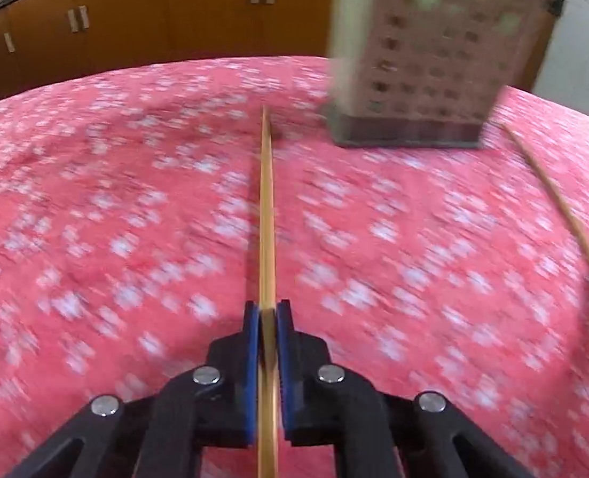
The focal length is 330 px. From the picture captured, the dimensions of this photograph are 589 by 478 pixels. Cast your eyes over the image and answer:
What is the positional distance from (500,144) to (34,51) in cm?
160.7

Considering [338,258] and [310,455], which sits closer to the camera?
[310,455]

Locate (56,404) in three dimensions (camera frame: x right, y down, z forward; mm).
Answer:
(-91, 66, 90)

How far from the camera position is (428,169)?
19.2 cm

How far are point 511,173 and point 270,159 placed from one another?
179 millimetres

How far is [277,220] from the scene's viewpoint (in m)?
0.156

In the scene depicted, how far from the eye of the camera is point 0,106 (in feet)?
0.738

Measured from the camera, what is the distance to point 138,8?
0.910 meters

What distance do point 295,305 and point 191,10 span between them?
1.274m

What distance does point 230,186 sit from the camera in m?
0.168

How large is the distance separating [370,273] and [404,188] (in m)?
0.064

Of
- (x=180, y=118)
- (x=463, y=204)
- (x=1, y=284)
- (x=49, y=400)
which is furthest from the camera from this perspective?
(x=180, y=118)

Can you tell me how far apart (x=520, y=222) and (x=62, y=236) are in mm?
264

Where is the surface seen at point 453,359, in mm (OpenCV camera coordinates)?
(66, 50, 118)

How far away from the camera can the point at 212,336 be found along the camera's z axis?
11.9 centimetres

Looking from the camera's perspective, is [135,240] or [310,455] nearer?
[310,455]

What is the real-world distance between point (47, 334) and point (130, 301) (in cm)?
4.3

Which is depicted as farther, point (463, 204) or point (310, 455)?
point (463, 204)

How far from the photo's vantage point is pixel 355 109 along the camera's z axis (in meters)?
0.182

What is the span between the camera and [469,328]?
0.126m

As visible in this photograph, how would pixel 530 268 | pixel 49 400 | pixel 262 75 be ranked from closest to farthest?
1. pixel 49 400
2. pixel 530 268
3. pixel 262 75

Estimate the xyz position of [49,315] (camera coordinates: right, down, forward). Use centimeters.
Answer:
(-10.7, 3.5, 11.2)

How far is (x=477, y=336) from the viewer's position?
12.4 cm
